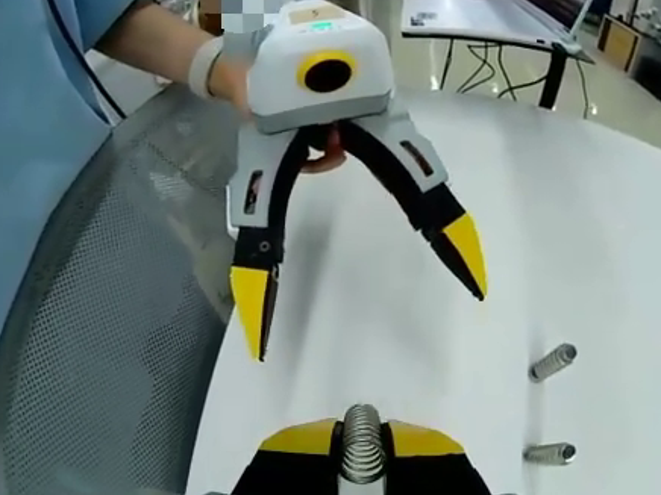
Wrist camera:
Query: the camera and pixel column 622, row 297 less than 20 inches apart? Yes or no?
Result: yes
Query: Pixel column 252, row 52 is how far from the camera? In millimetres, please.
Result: 137
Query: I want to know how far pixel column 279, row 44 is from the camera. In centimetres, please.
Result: 11.9
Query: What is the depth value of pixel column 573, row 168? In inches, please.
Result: 13.4
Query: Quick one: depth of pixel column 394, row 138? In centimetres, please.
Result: 17.8
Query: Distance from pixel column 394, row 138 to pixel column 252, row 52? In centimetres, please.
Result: 9.4
